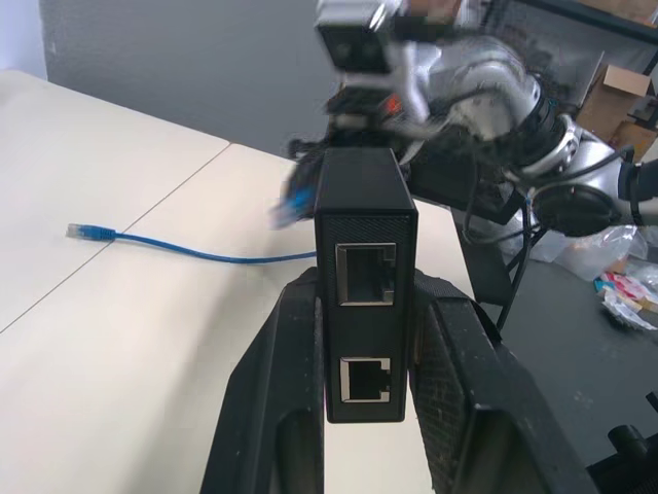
Question: What's the z-distance of the spot at pixel (207,181) from the camera (mm)?
Answer: about 520 mm

Question: How much is the distance from the spot at pixel (152,442) to the spot at pixel (207,181) (mm)?
Answer: about 348 mm

Question: What is the Euclidean distance between the spot at pixel (502,38) and the spot at pixel (513,148) (mm)?
Answer: about 84 mm

Question: Give me the range from the camera to the spot at pixel (339,174). In mm, please.
Answer: about 99 mm

Question: Measure the straight-line distance from the spot at pixel (340,420) to the spot at pixel (363,213). In mm, please.
Answer: about 49 mm

